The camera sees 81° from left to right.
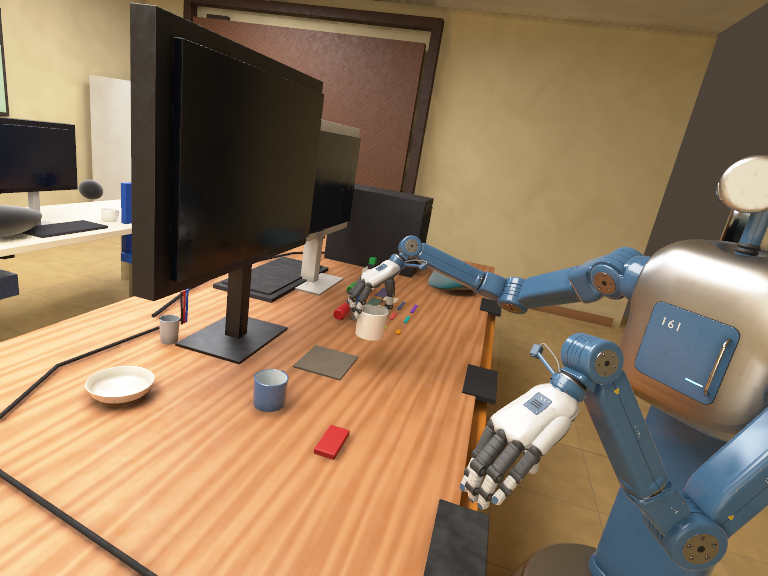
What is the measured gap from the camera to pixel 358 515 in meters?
1.009

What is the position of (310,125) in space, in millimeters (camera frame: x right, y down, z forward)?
(-292, -645, 1792)

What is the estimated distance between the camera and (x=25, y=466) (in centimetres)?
99.1

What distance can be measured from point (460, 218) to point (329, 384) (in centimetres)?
406.3

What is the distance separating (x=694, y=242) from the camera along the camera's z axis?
3.446ft

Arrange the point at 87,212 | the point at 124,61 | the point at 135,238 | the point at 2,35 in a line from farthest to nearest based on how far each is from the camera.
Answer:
the point at 124,61
the point at 2,35
the point at 87,212
the point at 135,238

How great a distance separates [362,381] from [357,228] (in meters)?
1.575

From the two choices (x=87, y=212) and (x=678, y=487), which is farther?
(x=87, y=212)

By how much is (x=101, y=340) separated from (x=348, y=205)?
5.124 ft

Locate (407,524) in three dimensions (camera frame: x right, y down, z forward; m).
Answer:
(0.052, 0.527, 1.006)

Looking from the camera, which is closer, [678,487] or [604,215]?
[678,487]

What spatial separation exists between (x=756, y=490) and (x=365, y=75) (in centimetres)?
500.7

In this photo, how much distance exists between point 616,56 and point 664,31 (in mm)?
443

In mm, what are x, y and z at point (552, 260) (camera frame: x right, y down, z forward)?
(1912, -312, 5122)

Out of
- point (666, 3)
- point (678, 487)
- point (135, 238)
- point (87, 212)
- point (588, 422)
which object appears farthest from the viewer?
point (666, 3)

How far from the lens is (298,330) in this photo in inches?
74.71

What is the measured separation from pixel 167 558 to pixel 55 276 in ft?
13.083

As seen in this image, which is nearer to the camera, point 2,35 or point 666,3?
point 666,3

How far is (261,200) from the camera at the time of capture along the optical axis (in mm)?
1557

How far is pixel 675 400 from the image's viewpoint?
1034 mm

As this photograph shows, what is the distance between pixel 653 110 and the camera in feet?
14.807

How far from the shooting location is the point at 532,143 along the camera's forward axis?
4874 millimetres

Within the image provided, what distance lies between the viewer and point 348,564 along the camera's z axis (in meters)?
0.888
